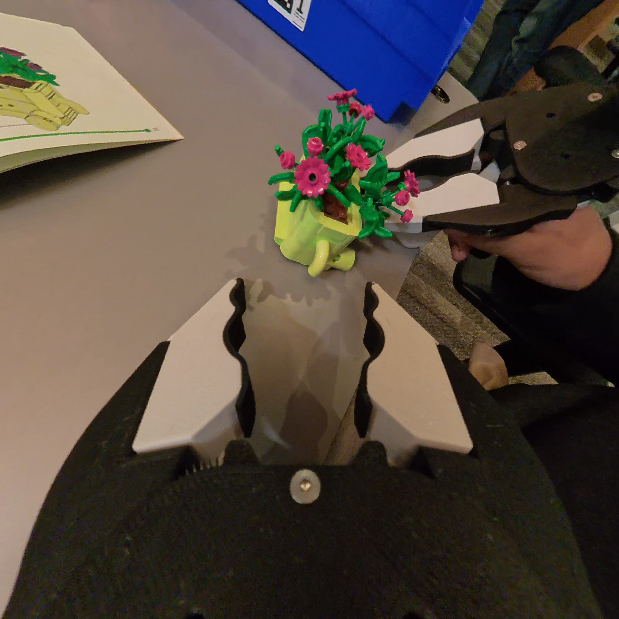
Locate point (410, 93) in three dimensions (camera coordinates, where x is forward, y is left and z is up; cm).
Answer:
(24.0, -9.3, 20.0)

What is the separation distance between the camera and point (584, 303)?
194 millimetres

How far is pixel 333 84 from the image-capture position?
0.263 meters

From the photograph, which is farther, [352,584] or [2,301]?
[2,301]

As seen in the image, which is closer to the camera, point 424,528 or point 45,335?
point 424,528

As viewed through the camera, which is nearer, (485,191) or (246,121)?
(485,191)

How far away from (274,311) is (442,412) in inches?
4.27

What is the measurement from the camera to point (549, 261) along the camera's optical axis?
0.178 metres

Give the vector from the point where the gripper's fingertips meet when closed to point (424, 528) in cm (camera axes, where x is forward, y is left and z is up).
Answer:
(-10.8, -2.0, -5.2)

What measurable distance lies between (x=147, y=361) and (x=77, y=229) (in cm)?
10.3

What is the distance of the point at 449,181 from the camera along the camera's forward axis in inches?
6.38

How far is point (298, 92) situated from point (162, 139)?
0.470 feet

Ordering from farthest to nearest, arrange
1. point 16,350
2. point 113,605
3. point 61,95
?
point 61,95 → point 16,350 → point 113,605

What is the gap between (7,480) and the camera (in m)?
0.096

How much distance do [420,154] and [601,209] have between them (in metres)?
3.025

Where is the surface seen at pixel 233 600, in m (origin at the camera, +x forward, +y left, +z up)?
(0.038, 0.011, -0.042)

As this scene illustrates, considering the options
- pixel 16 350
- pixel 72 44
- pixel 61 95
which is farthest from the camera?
pixel 72 44

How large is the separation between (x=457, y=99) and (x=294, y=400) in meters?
0.458

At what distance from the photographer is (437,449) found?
6.1cm

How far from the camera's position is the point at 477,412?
68mm

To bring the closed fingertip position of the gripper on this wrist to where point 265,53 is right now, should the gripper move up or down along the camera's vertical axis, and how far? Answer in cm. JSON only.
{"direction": "up", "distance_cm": 22.2}

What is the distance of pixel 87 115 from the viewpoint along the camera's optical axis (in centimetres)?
14.4

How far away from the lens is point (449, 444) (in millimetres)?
62

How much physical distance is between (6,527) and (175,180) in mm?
176

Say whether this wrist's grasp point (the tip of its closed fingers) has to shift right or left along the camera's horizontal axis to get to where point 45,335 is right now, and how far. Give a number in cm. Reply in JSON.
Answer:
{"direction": "left", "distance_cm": 11.7}

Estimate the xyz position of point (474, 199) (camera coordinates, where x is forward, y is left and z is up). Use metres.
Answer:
(0.154, -0.098, 0.065)

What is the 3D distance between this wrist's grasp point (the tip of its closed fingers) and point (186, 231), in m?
0.080
